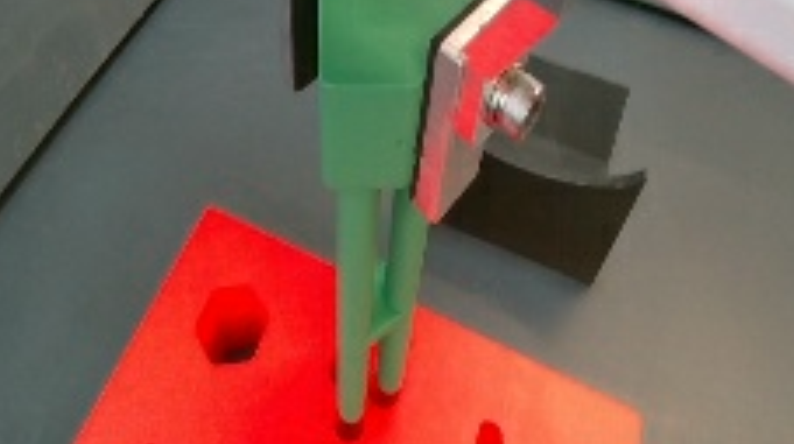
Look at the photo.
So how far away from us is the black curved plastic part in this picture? 0.305 metres
